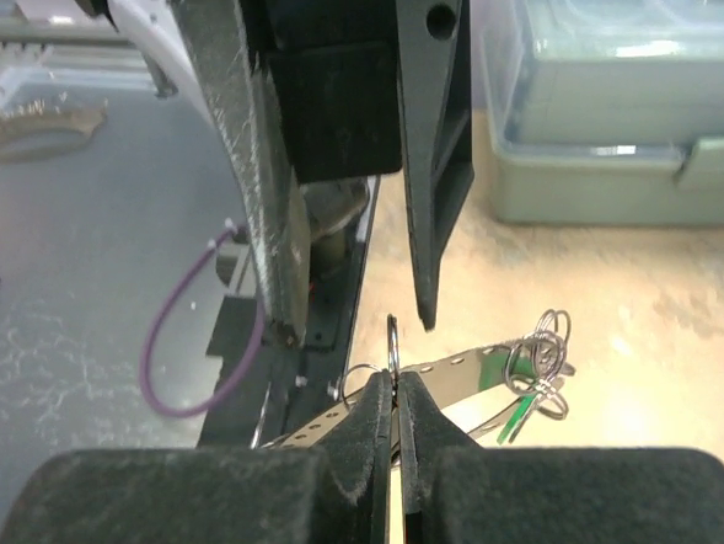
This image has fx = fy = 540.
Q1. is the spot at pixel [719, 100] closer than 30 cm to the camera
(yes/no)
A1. No.

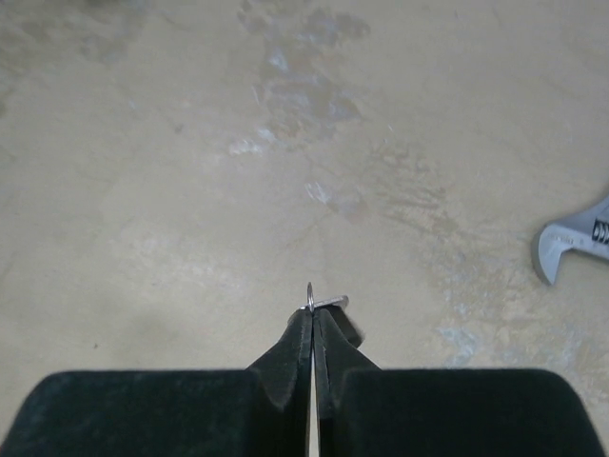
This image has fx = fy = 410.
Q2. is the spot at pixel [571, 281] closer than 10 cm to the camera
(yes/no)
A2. No.

